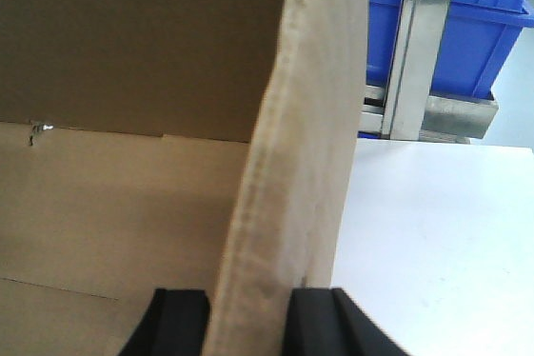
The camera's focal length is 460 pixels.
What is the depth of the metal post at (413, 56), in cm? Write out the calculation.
Actual size ≈ 6.4 cm
Edge pixels: (394, 52), (435, 61)
Apparent size = sqrt((435 - 394)^2 + (61 - 52)^2) = 42 px
Depth = focal length * actual size / apparent size = 460 * 6.4 / 42 = 70.1 cm
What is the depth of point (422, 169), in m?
0.746
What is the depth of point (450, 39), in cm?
75.8
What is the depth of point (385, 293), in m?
0.570
